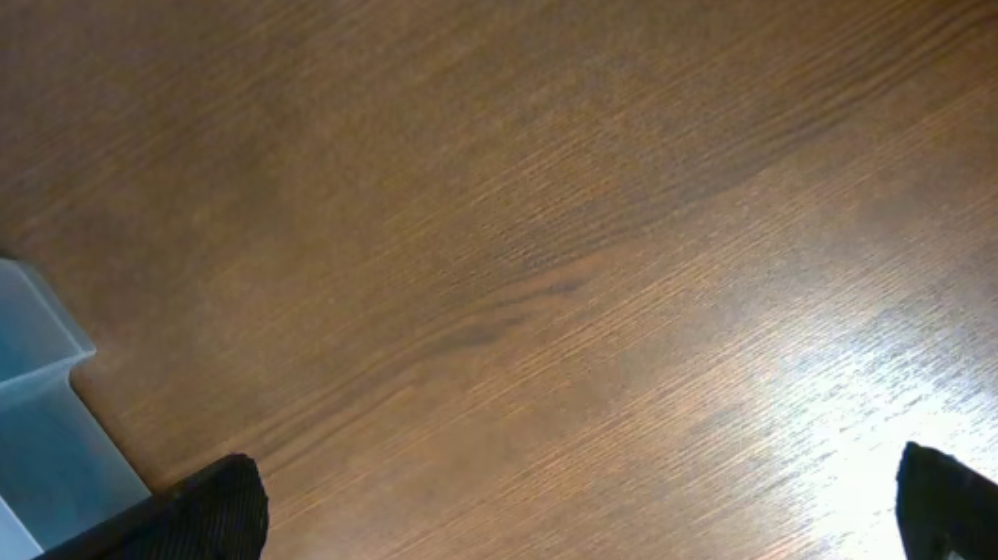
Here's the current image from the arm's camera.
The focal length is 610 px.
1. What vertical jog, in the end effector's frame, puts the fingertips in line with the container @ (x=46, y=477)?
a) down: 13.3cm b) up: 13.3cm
a)
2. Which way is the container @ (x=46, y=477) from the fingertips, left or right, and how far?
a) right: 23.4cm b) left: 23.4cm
b)
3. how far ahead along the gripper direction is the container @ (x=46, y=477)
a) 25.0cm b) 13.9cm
b)
